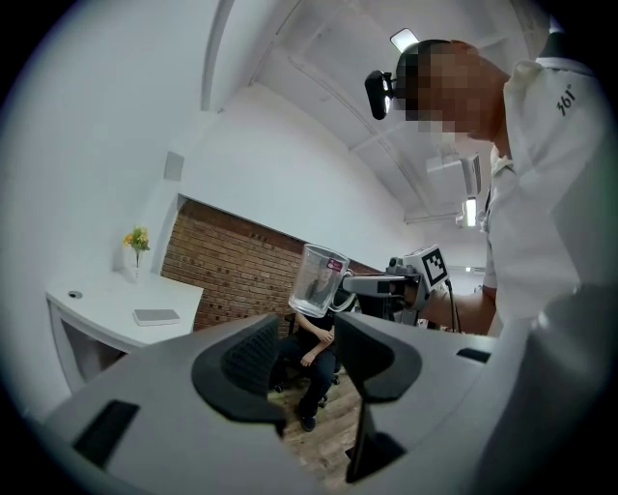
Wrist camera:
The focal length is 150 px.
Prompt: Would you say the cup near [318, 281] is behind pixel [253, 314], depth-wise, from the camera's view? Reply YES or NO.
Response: NO

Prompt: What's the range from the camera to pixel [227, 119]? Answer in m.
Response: 0.986 m, roughly.

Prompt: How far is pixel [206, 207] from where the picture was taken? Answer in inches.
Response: Looks like 43.3 in.

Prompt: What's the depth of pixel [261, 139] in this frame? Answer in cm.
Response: It's 118.6 cm away.

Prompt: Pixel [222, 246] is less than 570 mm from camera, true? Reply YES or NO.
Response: NO

